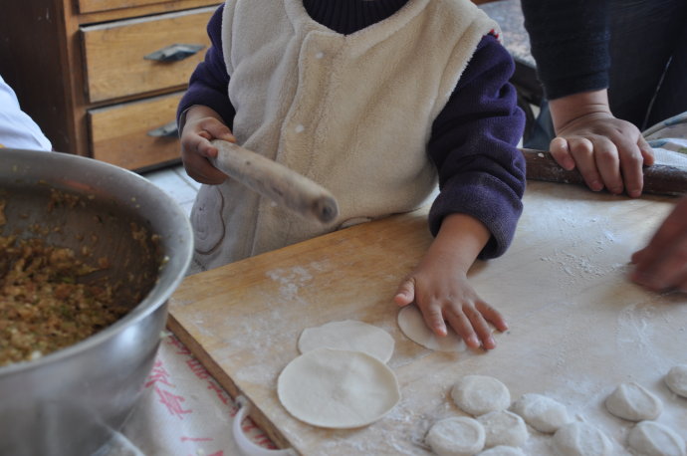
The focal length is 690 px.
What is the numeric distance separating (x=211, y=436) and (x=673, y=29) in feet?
4.90

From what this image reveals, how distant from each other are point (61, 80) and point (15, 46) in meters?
0.30

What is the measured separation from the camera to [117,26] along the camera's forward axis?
208 cm

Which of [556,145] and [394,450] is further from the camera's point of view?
[556,145]

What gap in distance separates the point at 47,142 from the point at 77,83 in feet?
3.20

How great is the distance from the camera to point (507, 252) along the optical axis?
0.96 metres

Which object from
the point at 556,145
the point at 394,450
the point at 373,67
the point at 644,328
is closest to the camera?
the point at 394,450

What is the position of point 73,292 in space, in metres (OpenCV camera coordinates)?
(-0.27, 0.06, 0.68)

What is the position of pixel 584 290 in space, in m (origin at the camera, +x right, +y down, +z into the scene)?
(0.31, 0.08, 0.89)

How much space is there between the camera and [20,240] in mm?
726

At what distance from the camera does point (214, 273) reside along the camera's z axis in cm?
85

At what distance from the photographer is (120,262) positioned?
703 mm

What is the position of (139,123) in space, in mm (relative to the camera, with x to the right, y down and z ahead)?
(-678, -347, 2297)

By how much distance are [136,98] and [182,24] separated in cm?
29

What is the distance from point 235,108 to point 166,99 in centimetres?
129

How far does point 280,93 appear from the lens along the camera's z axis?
103 cm

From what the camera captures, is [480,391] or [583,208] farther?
[583,208]

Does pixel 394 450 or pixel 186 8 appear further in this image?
pixel 186 8

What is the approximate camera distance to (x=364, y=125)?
1.02m

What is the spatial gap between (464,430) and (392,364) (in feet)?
0.38

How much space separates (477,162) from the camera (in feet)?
3.10

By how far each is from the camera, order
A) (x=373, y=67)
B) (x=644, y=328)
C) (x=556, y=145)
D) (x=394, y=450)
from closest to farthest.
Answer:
(x=394, y=450) < (x=644, y=328) < (x=373, y=67) < (x=556, y=145)

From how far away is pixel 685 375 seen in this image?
2.39 ft
